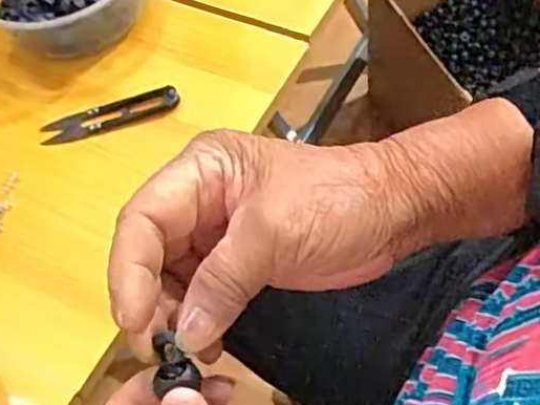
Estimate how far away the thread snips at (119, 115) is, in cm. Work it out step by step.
Opposite edges: (41, 142), (180, 99)
Actual span ≈ 10.6 cm
Apparent span = sqrt((180 - 41)^2 + (142 - 99)^2) = 145 px
Focal length ≈ 680 px
Distance from the camera = focal length * actual span / apparent span = 680 * 10.6 / 145 = 49.7 cm
